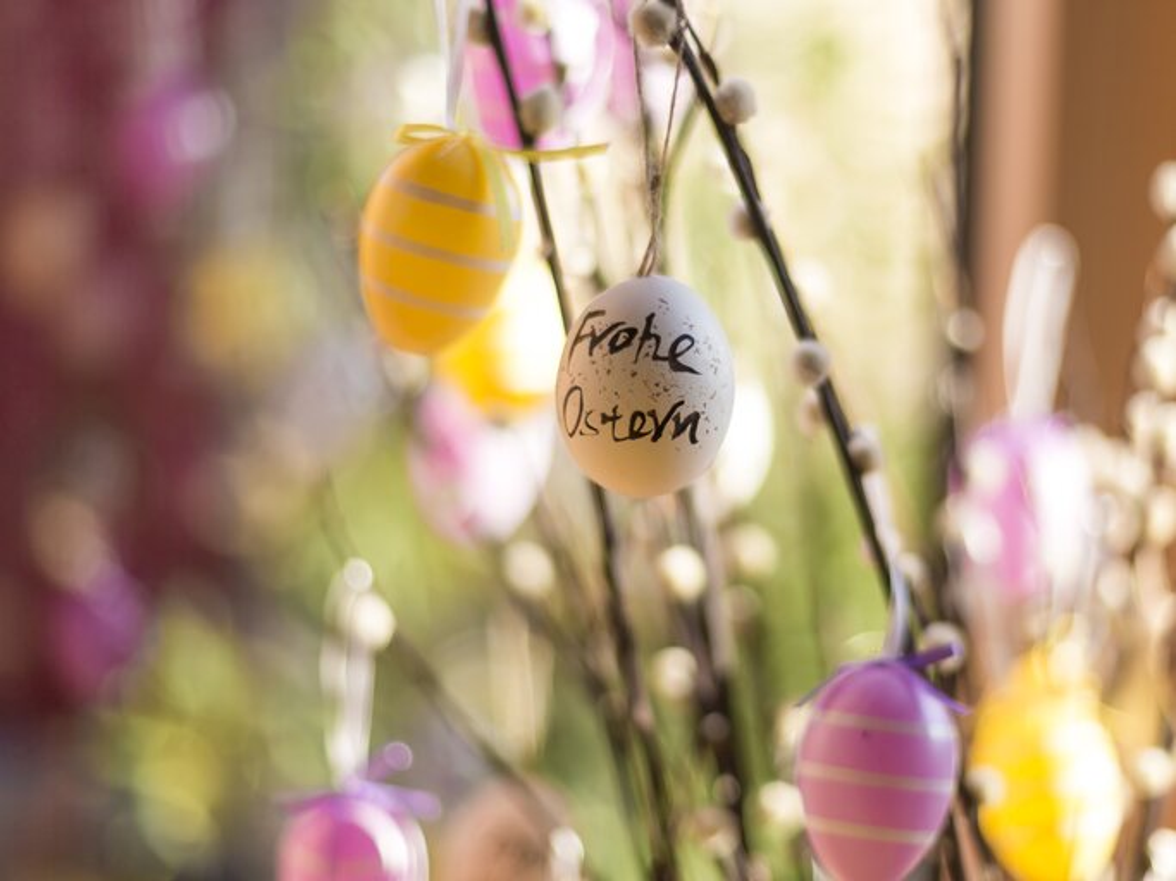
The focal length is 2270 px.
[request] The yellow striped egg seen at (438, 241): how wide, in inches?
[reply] 1.6in
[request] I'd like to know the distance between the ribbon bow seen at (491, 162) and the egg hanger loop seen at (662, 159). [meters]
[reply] approx 0.063m
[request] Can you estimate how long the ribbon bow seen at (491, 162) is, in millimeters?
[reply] My estimate is 57mm.
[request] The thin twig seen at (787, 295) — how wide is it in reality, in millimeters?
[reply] roughly 4mm
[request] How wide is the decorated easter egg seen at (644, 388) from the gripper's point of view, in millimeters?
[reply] It's about 44mm across.
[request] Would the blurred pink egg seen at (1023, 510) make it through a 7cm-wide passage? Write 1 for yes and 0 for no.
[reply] 1
